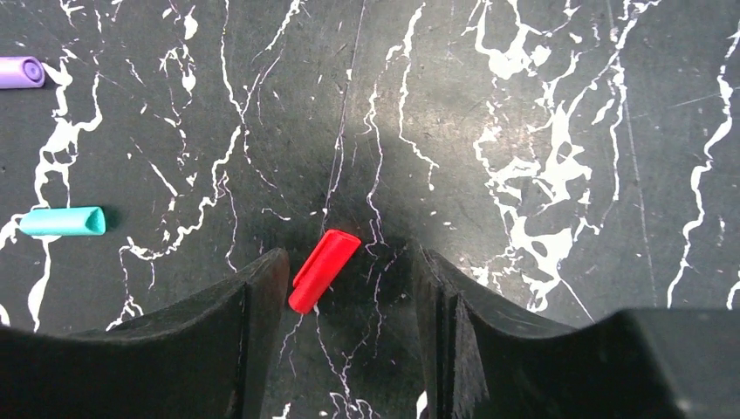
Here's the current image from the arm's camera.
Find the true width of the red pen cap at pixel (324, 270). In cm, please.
1.5 centimetres
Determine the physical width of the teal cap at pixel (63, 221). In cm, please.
1.2 centimetres
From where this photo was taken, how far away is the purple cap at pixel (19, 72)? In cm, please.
15.2 centimetres
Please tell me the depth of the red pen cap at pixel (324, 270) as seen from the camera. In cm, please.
16.4 centimetres
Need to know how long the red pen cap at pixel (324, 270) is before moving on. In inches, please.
1.7 inches
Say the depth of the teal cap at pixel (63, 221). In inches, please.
6.4 inches
